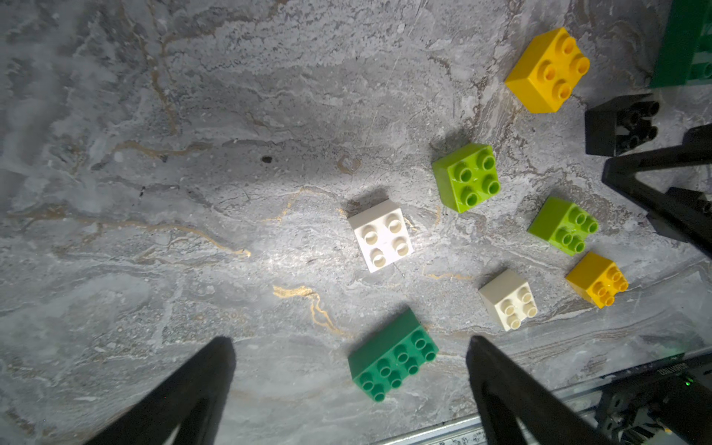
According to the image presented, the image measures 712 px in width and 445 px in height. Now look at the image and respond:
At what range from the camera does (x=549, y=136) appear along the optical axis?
0.601ft

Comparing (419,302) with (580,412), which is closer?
(419,302)

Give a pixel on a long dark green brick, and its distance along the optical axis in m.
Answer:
(394, 355), 0.188 m

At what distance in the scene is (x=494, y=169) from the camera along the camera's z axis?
16.0 cm

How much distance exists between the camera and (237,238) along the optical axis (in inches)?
6.22

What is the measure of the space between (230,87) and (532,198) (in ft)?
0.73

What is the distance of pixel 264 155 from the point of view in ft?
0.48

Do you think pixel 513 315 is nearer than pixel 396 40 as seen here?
No

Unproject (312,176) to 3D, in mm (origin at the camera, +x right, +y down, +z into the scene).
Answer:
(-24, -22, 157)

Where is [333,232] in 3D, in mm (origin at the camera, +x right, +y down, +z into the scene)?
(-12, 12, 170)

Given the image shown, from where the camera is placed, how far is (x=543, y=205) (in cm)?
20.0

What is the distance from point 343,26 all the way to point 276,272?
0.475ft

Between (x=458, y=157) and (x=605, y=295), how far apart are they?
0.616ft

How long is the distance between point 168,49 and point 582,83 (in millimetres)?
260

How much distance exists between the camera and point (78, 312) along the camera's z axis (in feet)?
0.49

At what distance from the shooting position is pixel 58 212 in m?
0.13

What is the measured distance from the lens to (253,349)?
7.19 inches

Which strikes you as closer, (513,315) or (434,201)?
(434,201)
